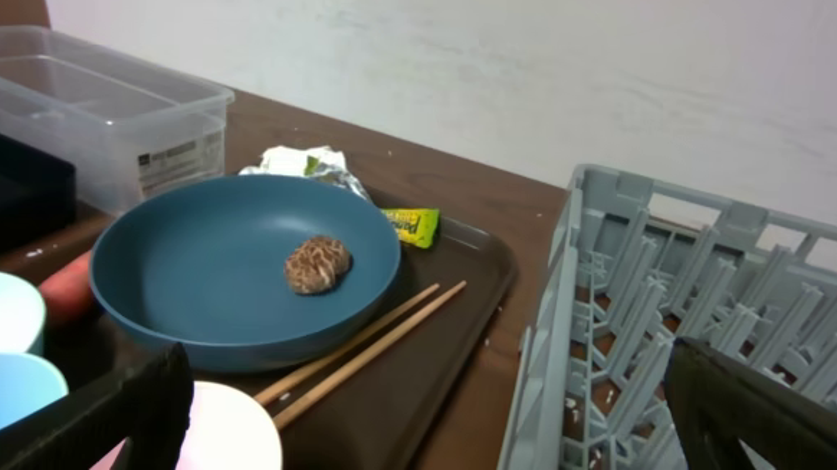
> Is it the dark-blue plate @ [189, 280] or the tray @ [361, 431] that's closer to the gripper fingers?
the tray
> How far forward must the end effector still travel before its fingertips draw level with the yellow-green wrapper? A rough figure will do. Don't use digits.
thirty-four centimetres
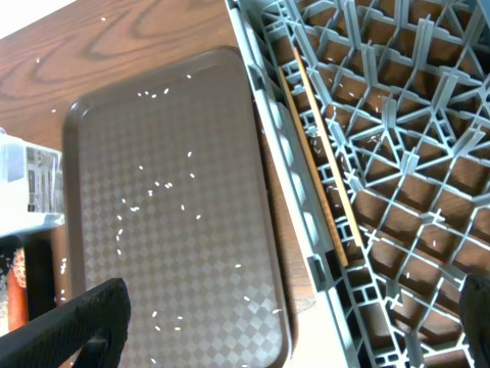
> How far forward must the end effector still travel before its fingertips draw level with the brown tray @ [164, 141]? A rough figure will do. Don't use digits.
thirty-six centimetres
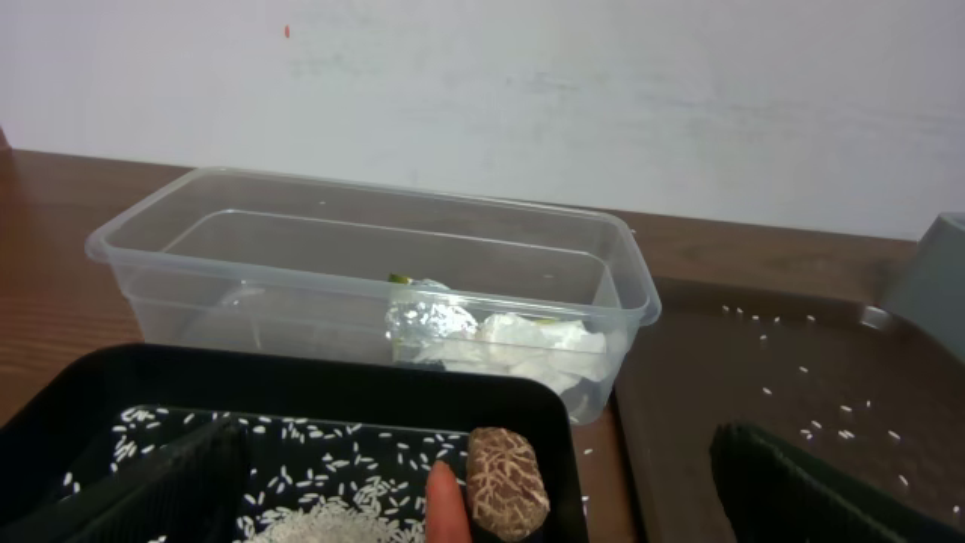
> How far forward must the end effector still travel before its fingertips draw level with the tray @ [383, 406]? A rough figure will do. Don't use digits.
sixteen centimetres
